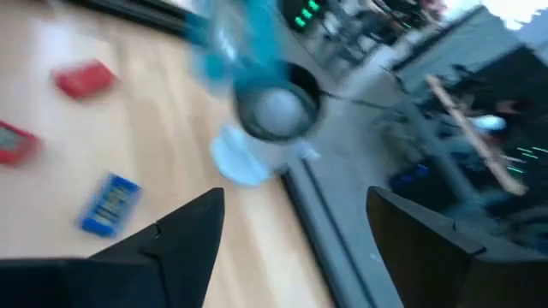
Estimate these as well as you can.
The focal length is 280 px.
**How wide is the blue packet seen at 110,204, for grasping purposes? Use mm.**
I'd put it at 39 mm.

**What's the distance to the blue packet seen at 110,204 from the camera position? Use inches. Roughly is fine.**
Its depth is about 12 in.

